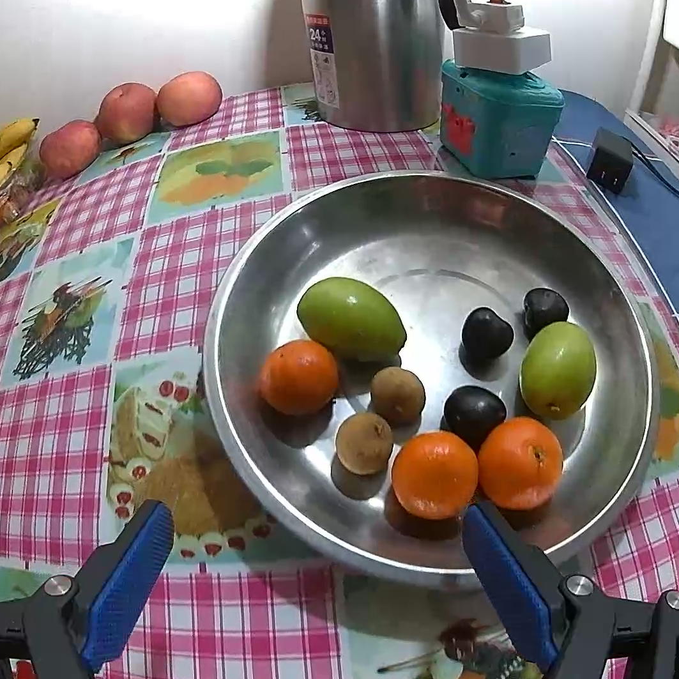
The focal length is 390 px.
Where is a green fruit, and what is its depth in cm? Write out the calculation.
Position in the image: (343, 314)
Endpoints: (306, 291), (400, 348)
Span in pixels = √((400 − 306)² + (348 − 291)²) = 110 px
True span ≈ 5.3 cm
Distance = focal length × true span / span in pixels = 390 × 5.3 / 110 = 18.8 cm
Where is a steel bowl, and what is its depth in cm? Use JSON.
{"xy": [446, 245], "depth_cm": 22.9}
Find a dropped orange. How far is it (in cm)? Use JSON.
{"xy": [435, 467], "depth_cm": 14.7}
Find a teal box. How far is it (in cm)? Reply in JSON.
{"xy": [499, 121], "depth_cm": 20.3}
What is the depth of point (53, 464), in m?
0.202
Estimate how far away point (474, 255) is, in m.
0.224
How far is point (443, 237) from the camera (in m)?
0.229
